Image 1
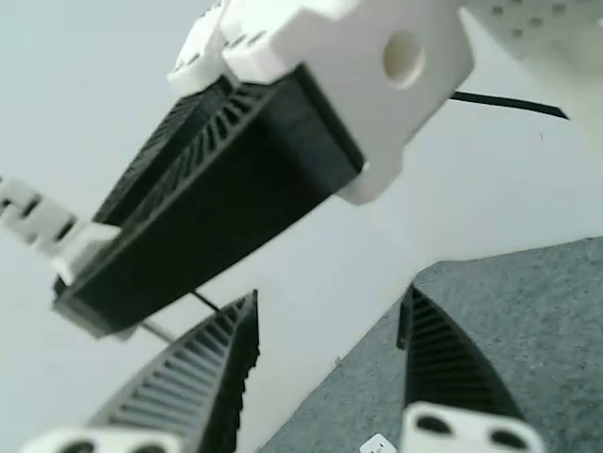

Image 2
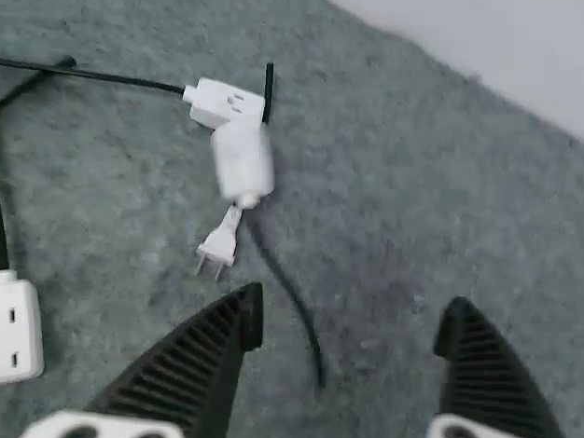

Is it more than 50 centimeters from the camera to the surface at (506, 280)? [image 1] yes
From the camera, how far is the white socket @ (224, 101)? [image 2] 30.1 centimeters
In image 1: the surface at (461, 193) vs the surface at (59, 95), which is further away the surface at (461, 193)
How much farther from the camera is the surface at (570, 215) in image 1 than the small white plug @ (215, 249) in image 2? 34.8 centimeters
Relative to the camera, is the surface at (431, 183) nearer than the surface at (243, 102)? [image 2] no
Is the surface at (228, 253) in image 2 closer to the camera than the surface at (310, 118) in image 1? no
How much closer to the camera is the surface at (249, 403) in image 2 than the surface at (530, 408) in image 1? 18.0 centimeters
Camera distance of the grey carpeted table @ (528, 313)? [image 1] 58.2 centimeters
